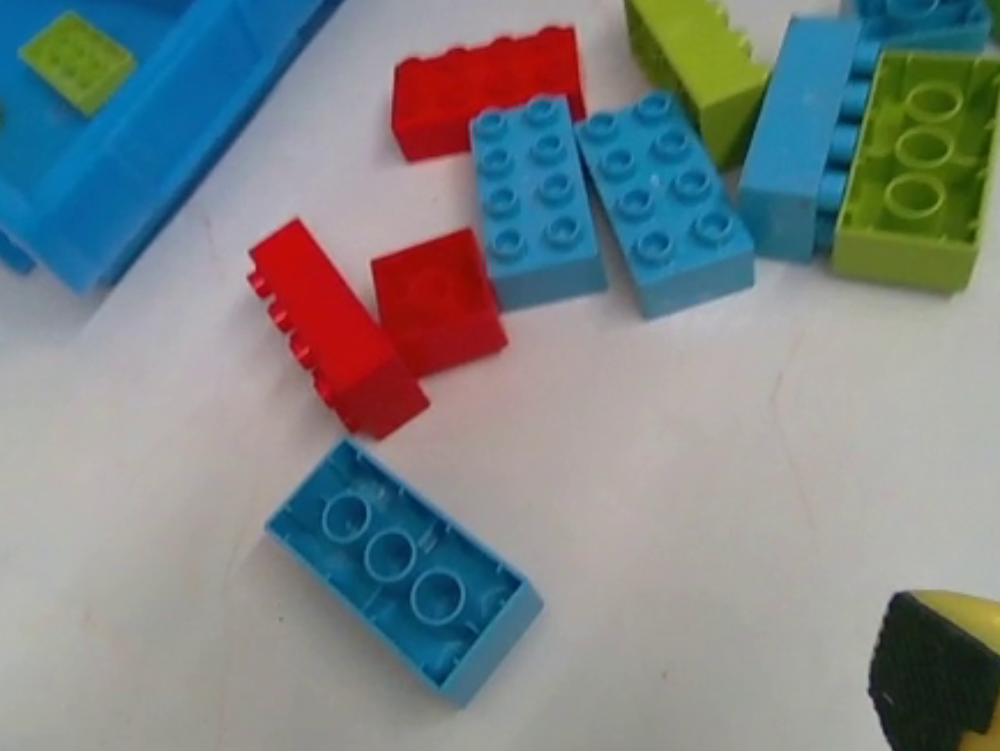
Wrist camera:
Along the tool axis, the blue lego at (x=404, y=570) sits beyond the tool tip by 9.8 cm.
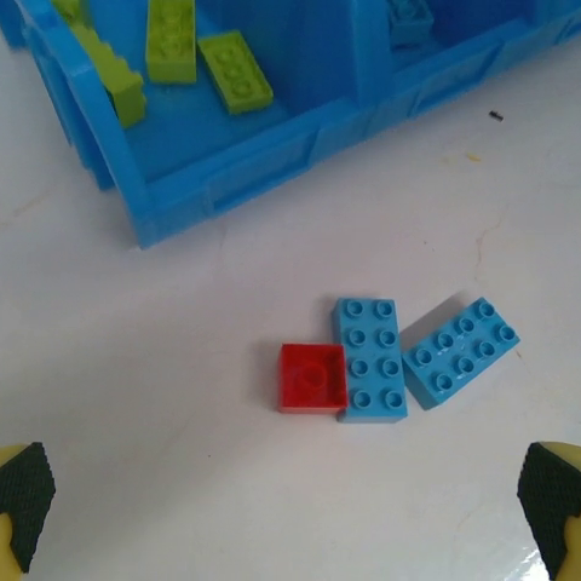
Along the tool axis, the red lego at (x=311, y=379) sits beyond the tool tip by 12.3 cm.
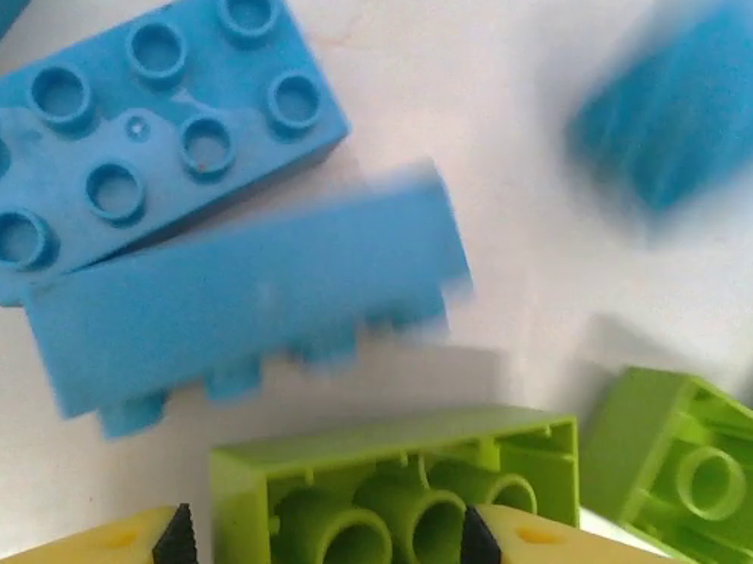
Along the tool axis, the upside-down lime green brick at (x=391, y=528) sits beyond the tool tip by 0.5 cm.
